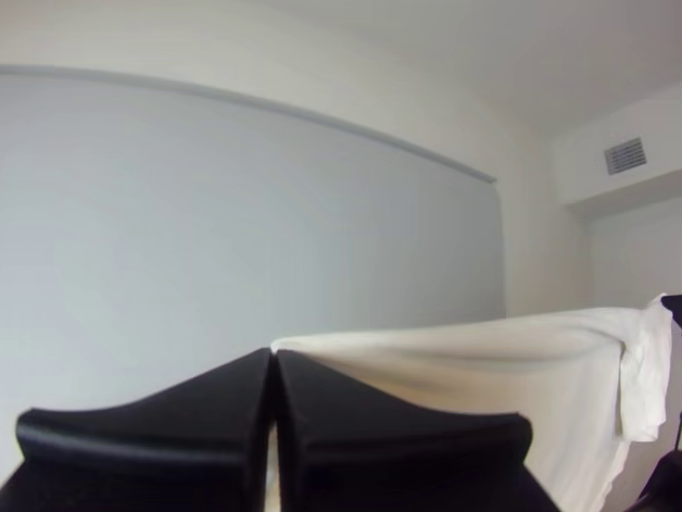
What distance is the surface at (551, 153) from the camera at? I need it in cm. 168.7
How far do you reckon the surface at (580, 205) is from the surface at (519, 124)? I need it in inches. 21.3
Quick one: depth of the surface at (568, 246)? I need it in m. 1.603
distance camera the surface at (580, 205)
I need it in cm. 166.5
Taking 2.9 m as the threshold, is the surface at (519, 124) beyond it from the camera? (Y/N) N
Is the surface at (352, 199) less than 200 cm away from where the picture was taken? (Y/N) Y
